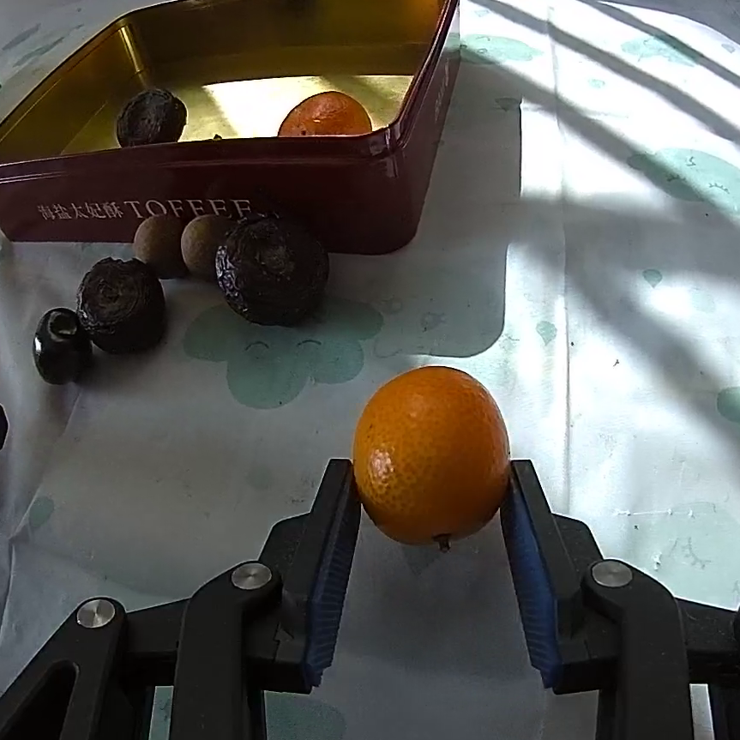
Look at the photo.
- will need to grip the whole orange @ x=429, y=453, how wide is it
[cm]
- 3.3 centimetres wide.
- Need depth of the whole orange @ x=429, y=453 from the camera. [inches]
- The camera is 4.0 inches from the whole orange @ x=429, y=453.
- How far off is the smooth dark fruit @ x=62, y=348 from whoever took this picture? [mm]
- It's about 152 millimetres away.
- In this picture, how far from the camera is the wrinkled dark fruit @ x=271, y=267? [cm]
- Maybe 16.2 centimetres.
